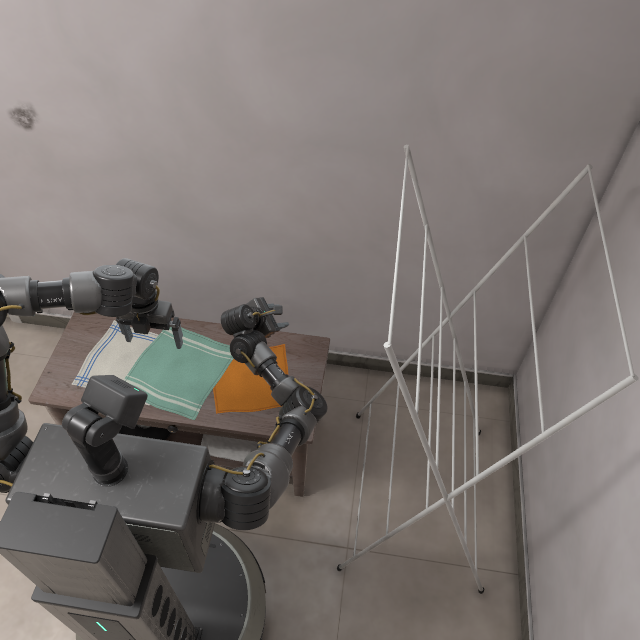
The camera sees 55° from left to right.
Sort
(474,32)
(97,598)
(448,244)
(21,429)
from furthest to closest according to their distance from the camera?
(448,244)
(474,32)
(21,429)
(97,598)

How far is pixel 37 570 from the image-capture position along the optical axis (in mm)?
1061

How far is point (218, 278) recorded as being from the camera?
2329 mm

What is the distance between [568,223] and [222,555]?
4.816ft

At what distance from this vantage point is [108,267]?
1.19m

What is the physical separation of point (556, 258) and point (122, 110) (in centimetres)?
143.0

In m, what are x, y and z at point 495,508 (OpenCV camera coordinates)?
(0.642, 0.690, 2.250)

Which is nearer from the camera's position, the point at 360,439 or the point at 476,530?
the point at 476,530

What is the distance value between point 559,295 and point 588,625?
40.24 inches

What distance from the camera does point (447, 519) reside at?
221.9 cm

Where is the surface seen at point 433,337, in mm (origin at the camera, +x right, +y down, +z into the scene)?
(368, 57, 1993)

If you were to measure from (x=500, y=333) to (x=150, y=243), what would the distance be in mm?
1347

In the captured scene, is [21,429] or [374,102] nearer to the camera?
[21,429]

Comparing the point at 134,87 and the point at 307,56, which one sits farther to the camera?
the point at 134,87

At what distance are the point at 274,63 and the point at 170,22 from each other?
28.2cm

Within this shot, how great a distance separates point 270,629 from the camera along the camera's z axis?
1978mm

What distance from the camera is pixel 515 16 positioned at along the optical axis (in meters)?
1.45

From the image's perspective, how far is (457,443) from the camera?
7.915 feet

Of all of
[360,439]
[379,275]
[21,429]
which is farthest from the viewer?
[360,439]

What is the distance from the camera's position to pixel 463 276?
83.92 inches

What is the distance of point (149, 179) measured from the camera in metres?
2.00

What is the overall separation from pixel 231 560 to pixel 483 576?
87.1cm

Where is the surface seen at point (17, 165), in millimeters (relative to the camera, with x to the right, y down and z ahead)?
(-1002, -512, 2036)
